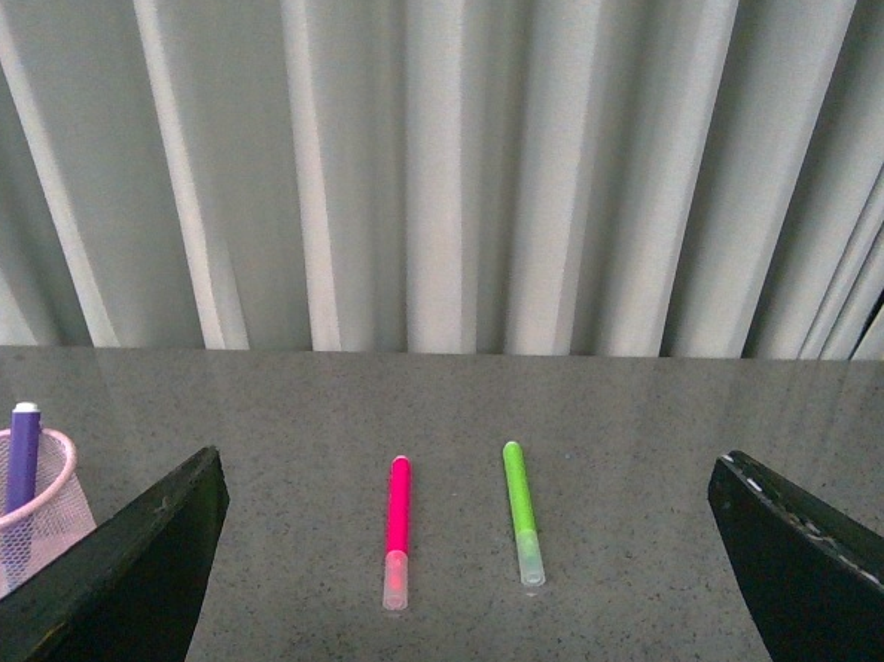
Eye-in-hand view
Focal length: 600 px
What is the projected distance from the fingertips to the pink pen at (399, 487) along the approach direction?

It's 10.2 inches.

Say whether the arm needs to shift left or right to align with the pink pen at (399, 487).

Confirmed: left.

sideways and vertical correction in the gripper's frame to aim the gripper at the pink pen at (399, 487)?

Shift 0.6 inches to the left and 10.2 inches down.

